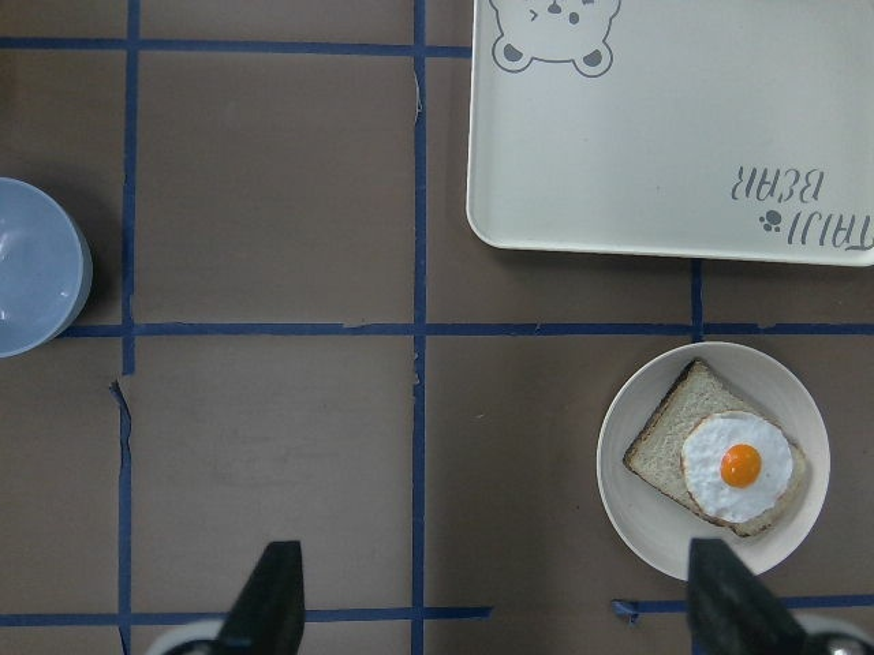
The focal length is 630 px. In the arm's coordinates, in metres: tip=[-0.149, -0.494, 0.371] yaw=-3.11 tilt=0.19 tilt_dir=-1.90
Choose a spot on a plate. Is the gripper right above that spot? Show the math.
Plate: at (657, 528)
Where the gripper would land: (430, 428)
Offset right in the image ~ 0.188 m
Offset up in the image ~ -0.089 m
Image right, in the arm's axes = (cos(yaw), sin(yaw)) = (cos(-3.11), sin(-3.11)) = (-1.000, -0.032)
Image up, in the arm's axes = (-sin(yaw), cos(yaw)) = (0.032, -1.000)
Move = offset right * image right + offset up * image up = 0.188 * (-1.000, -0.032) + (-0.089) * (0.032, -1.000) = (-0.191, 0.083) m
New position = tip + move = (-0.149, -0.494) + (-0.191, 0.083) = (-0.340, -0.411) m
Distance to move = sqrt((-0.191)**2 + 0.083**2) = 0.208 m
Lined up (within 0.02 m)? 0.208 >= 0.02, so no
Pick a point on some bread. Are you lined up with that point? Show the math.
Bread: at (699, 395)
Where the gripper would land: (430, 428)
Offset right in the image ~ 0.223 m
Offset up in the image ~ 0.023 m
Image right, in the arm's axes = (cos(yaw), sin(yaw)) = (cos(-3.11), sin(-3.11)) = (-1.000, -0.032)
Image up, in the arm's axes = (-sin(yaw), cos(yaw)) = (0.032, -1.000)
Move = offset right * image right + offset up * image up = 0.223 * (-1.000, -0.032) + 0.023 * (0.032, -1.000) = (-0.222, -0.030) m
New position = tip + move = (-0.149, -0.494) + (-0.222, -0.030) = (-0.371, -0.524) m
Distance to move = sqrt((-0.222)**2 + (-0.030)**2) = 0.224 m
Lined up (within 0.02 m)? 0.224 >= 0.02, so no
